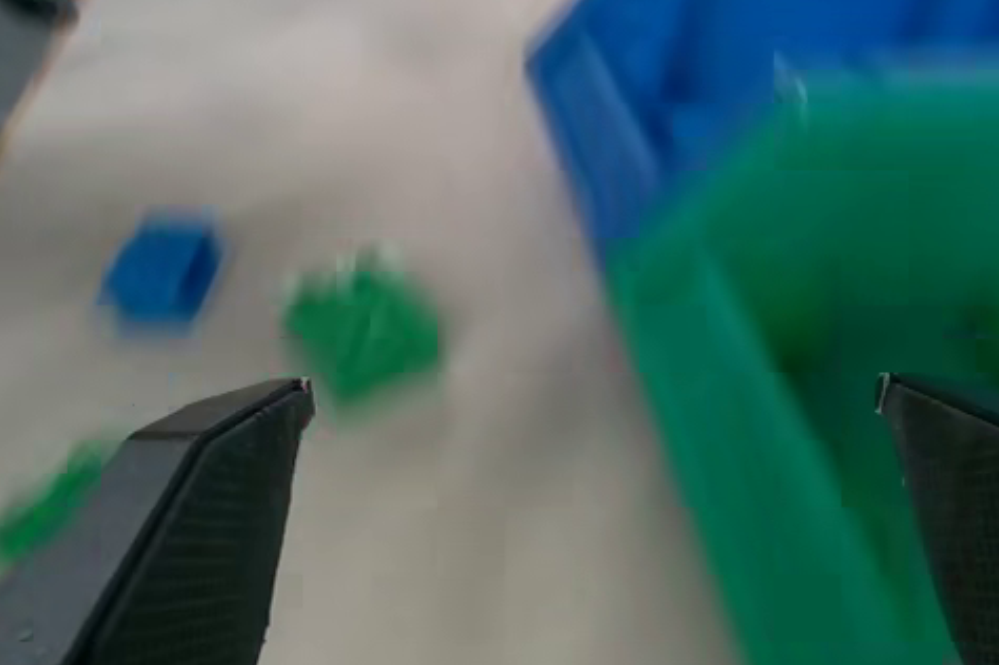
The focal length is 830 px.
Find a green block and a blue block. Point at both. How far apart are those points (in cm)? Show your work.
Green block: pixel (364, 327), depth ≈ 21.9 cm
Blue block: pixel (158, 280), depth ≈ 22.8 cm
Difference across the image ≈ 6.1 cm
Depth difference = 22.8 - 21.9 = 0.9 cm
Straight-line distance = sqrt(difference across the image^2 + depth difference^2) = sqrt(6.1^2 + 0.9^2) = 6.2 cm
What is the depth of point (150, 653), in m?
0.061
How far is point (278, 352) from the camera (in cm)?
23.6
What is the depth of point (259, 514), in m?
0.084
